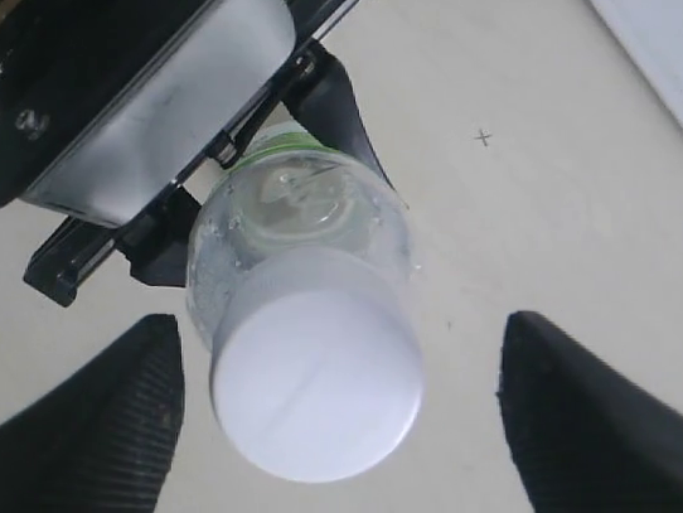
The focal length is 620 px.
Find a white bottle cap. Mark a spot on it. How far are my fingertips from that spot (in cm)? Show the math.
Where the fingertips would meet: at (344, 360), depth: about 12.0 cm
White bottle cap: at (318, 371), depth: about 11.6 cm
Forward = object depth - fingertip depth = 11.6 - 12.0 = -0.4 cm
Right of the fingertips: about -0.5 cm
Down from the fingertips: about 0.1 cm
Distance = sqrt(forward^2 + right^2 + down^2) = sqrt((-0.4)^2 + (-0.5)^2 + 0.1^2) = 0.6 cm
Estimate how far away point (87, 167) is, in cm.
14.0
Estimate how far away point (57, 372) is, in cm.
34.5
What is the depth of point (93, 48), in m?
0.14
